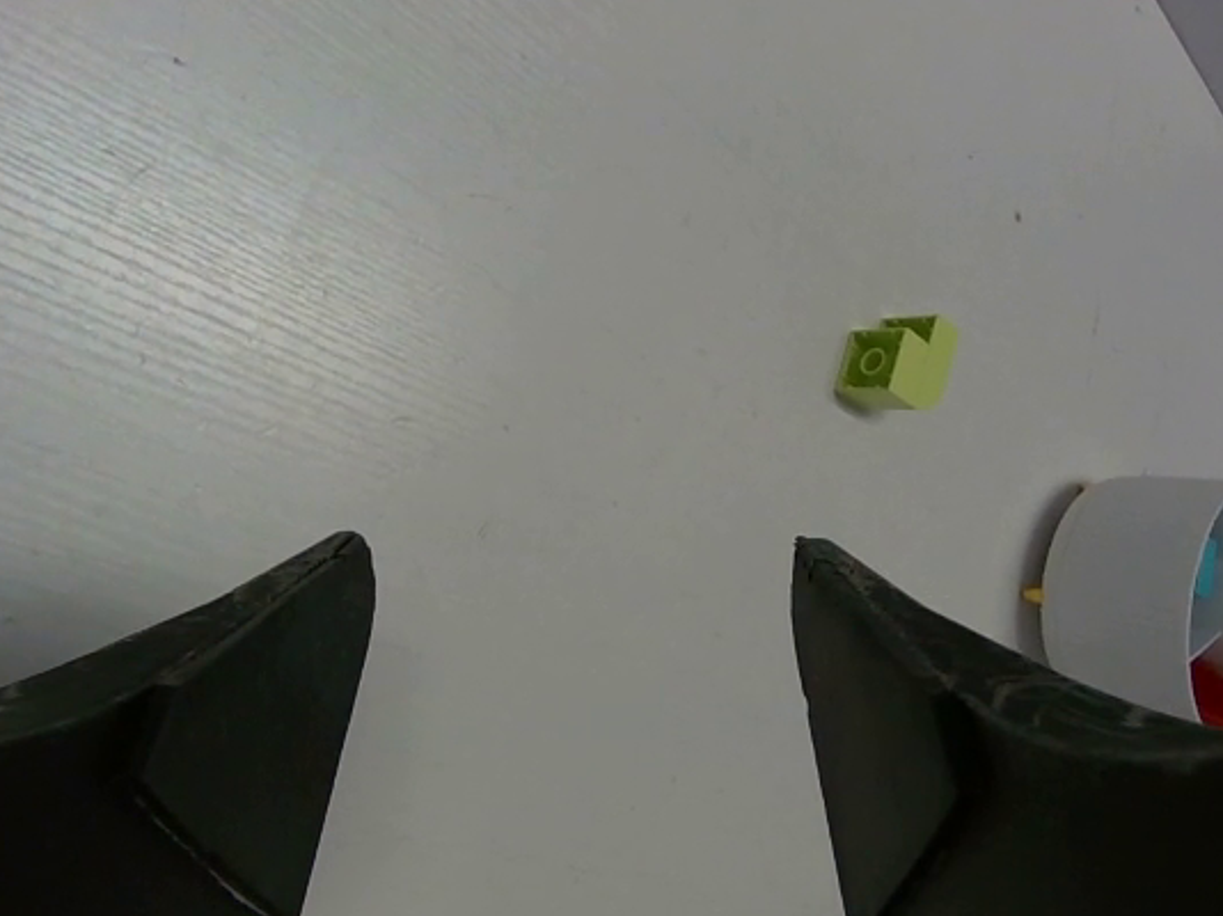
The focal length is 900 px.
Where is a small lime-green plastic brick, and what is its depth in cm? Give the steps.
Location: (894, 365)
Endpoints: (843, 362), (951, 362)
Size in the image = 951 - 843 = 108 px
Real size ≈ 5.1 cm
Depth = focal length × real size / size in the image = 900 × 5.1 / 108 = 42.5 cm
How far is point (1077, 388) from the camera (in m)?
0.56
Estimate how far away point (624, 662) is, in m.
0.36
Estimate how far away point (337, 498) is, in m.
0.29
